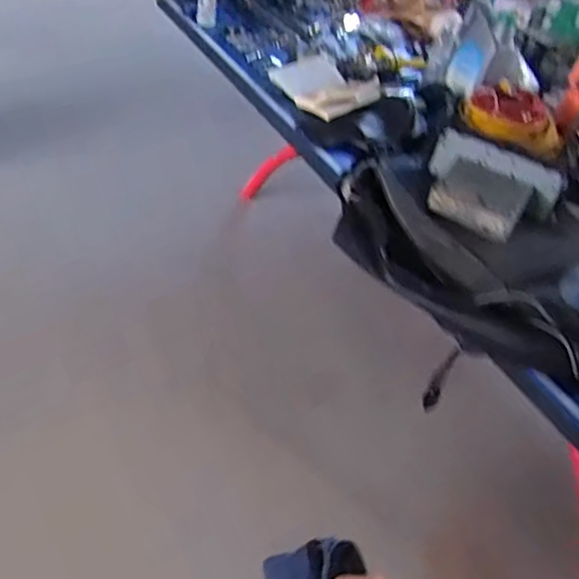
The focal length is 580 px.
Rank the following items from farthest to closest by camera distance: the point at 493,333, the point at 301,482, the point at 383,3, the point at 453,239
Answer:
1. the point at 383,3
2. the point at 301,482
3. the point at 453,239
4. the point at 493,333

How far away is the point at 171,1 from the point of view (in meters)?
2.00

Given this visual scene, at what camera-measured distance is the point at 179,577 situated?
1.65 metres

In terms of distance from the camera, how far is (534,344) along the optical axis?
1.00 meters

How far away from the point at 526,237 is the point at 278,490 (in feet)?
3.42

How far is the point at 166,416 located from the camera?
1.81 metres

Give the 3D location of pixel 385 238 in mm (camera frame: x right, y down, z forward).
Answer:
(194, -102, 1172)

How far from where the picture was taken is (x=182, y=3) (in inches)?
77.98

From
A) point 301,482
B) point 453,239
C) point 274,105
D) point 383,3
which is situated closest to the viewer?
point 453,239

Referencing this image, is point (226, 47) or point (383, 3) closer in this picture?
point (226, 47)

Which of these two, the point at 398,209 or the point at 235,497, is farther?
the point at 235,497

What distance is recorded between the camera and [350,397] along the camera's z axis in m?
1.74

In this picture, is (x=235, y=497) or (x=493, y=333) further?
(x=235, y=497)

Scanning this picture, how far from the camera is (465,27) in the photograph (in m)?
1.80

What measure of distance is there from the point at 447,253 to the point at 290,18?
137.5 cm

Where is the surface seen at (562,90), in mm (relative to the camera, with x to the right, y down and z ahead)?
(901, -656, 1897)

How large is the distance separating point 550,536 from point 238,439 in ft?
2.95

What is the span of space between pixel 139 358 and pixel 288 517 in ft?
2.19

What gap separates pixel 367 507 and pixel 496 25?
4.779 feet

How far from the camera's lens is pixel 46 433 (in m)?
1.70

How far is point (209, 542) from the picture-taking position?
1692mm

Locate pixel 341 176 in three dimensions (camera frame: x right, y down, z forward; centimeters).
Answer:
(12.5, -27.2, 139.4)

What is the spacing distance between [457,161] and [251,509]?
116.5 centimetres
